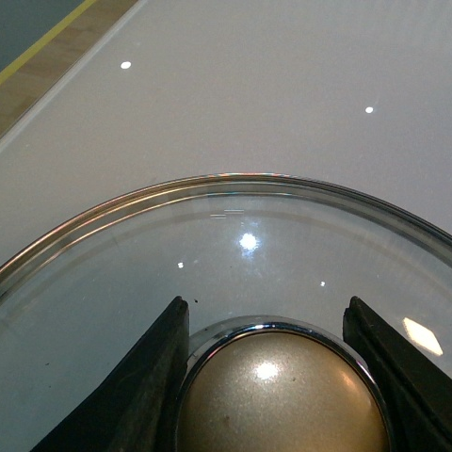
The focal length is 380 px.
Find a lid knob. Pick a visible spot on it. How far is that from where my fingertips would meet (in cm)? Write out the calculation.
Where the fingertips would meet: pixel (263, 311), depth ≈ 10.2 cm
Lid knob: pixel (283, 395), depth ≈ 7.3 cm
Ahead = object depth - fingertip depth = 7.3 - 10.2 = -2.9 cm
Right of the fingertips ≈ 0.1 cm
Down from the fingertips ≈ 1.0 cm
Total distance = √(ahead² + right² + down²) = √((-2.9)² + 0.1² + 1.0²) = 3.1 cm
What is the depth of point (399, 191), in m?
0.20
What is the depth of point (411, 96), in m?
0.25
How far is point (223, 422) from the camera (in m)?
0.07
